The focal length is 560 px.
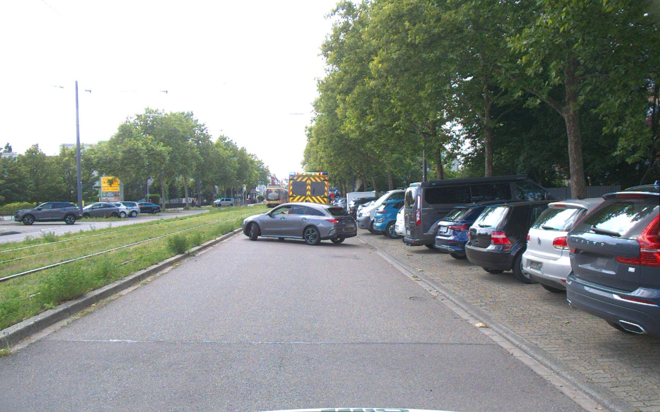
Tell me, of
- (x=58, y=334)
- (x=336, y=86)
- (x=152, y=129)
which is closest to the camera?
(x=58, y=334)

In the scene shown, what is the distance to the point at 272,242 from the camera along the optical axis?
780 inches

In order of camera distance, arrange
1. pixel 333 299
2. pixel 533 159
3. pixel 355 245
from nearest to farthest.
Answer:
pixel 333 299, pixel 355 245, pixel 533 159

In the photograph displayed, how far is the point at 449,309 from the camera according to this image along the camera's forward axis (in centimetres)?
816

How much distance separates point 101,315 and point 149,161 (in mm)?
65599

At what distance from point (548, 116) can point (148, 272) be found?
72.7 feet

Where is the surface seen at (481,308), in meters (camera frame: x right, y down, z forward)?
(2.12, 1.47, 8.06)

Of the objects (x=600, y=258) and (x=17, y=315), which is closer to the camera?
(x=600, y=258)

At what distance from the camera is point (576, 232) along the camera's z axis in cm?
595

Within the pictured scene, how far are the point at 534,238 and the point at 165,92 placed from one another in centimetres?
1628

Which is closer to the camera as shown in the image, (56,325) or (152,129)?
(56,325)

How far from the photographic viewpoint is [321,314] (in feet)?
24.8

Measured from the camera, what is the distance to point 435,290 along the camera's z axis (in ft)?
32.6

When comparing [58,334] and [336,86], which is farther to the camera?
[336,86]

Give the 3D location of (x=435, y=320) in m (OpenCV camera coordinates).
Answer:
(1.32, 1.49, 7.35)

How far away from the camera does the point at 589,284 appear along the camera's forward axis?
567cm

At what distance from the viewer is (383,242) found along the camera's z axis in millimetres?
20394

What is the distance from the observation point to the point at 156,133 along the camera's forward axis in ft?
235

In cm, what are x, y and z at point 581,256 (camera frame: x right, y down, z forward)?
(264, 56, 596)

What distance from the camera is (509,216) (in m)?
10.2

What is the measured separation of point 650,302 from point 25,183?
5185 centimetres

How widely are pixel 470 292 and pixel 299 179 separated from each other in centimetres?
2089

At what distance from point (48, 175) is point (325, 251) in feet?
150
